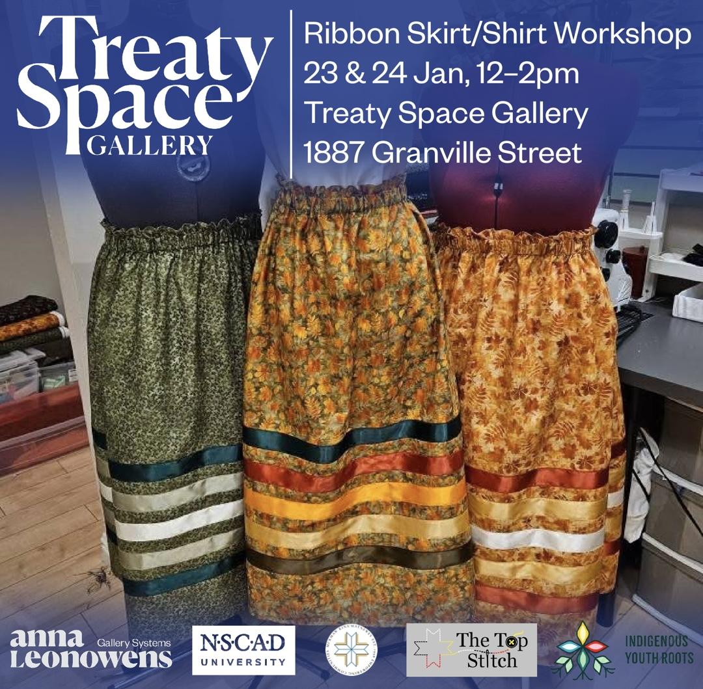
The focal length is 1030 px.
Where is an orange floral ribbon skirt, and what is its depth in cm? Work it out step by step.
Position in the image: (353, 418)
Edge pixels: (339, 190), (363, 621)
Apparent span = √((363 − 339)² + (621 − 190)²) = 432 px
Actual span ≈ 83.8 cm
Distance = focal length × actual span / apparent span = 1030 × 83.8 / 432 = 199.8 cm
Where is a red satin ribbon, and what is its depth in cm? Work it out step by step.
Position in the image: (353, 470)
Edge pixels: (248, 477), (461, 462)
Apparent span = √((461 − 248)² + (477 − 462)²) = 214 px
Actual span ≈ 41.8 cm
Distance = focal length × actual span / apparent span = 1030 × 41.8 / 214 = 201.2 cm
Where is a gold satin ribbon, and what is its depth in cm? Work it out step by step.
Position in the image: (360, 527)
Edge pixels: (247, 535), (468, 524)
Apparent span = √((468 − 247)² + (535 − 524)²) = 221 px
Actual span ≈ 44.4 cm
Distance = focal length × actual span / apparent span = 1030 × 44.4 / 221 = 206.9 cm
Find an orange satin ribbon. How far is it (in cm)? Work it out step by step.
Position in the image: (356, 498)
Edge pixels: (248, 506), (465, 492)
Apparent span = √((465 − 248)² + (506 − 492)²) = 217 px
Actual span ≈ 43.1 cm
Distance = focal length × actual span / apparent span = 1030 × 43.1 / 217 = 204.6 cm
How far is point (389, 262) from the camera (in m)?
1.92
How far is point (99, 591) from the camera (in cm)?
273.8
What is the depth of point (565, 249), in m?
1.97
